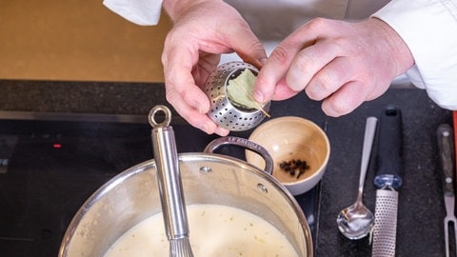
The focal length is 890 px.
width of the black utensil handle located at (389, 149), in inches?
It's about 1.1 in across.
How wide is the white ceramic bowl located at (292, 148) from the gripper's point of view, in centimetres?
9.8 cm, roughly.
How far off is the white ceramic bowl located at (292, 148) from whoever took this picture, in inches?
Looks like 43.3 in.
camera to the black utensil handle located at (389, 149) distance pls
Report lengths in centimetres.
106.2 cm or so.
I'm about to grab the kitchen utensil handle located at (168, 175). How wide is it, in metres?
Approximately 0.023 m.
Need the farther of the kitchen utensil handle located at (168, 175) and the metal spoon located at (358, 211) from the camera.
The metal spoon is further away.
